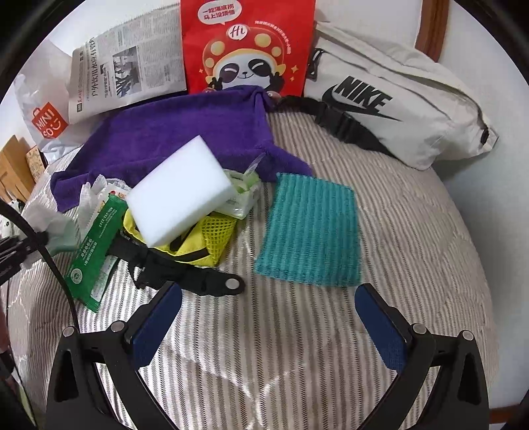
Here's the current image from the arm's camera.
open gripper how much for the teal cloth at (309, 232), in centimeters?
I'd estimate 8.6 cm.
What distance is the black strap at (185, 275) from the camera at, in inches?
The camera is 6.2 in from the black strap at (185, 275).
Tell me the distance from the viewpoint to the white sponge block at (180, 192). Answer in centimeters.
Roughly 13.2 cm.
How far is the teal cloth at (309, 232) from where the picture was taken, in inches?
It's roughly 6.9 in from the lens.
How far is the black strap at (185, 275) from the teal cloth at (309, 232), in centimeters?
Roughly 11.3 cm in a straight line.
